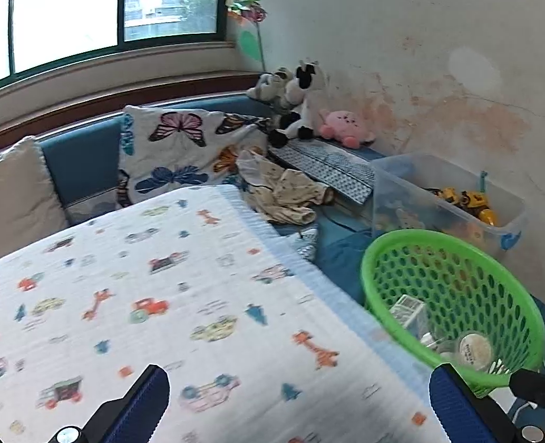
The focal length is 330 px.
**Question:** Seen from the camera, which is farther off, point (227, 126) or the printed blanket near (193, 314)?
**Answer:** Point (227, 126).

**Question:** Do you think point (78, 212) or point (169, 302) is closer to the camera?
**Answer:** Point (169, 302), I think.

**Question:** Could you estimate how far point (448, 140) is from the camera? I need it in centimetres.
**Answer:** Close to 96.0 cm.

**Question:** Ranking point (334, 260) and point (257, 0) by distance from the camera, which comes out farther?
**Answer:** Point (257, 0).

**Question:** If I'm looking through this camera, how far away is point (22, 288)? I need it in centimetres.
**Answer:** Its depth is about 35.8 cm.

